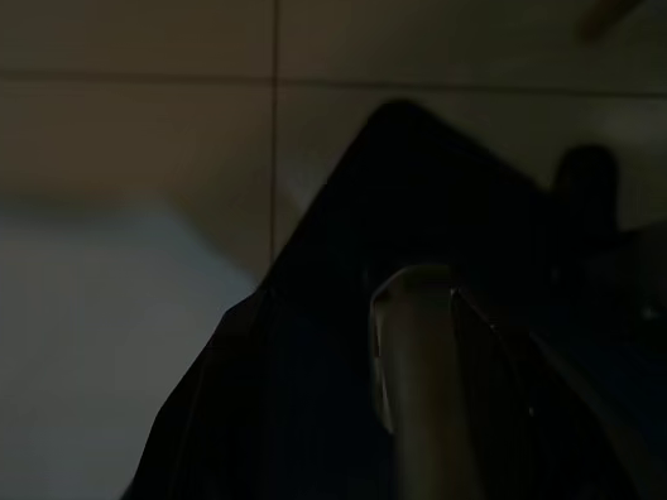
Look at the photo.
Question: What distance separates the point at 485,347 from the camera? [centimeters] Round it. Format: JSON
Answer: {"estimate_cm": 9}

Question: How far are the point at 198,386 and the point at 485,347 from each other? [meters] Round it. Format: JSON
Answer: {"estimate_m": 0.05}

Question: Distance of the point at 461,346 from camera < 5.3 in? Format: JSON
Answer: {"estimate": true}

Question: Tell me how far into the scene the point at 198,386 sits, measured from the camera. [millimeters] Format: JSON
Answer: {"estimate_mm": 74}

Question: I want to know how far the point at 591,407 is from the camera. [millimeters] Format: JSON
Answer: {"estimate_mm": 72}

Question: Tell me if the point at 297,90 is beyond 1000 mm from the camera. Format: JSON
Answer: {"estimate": false}

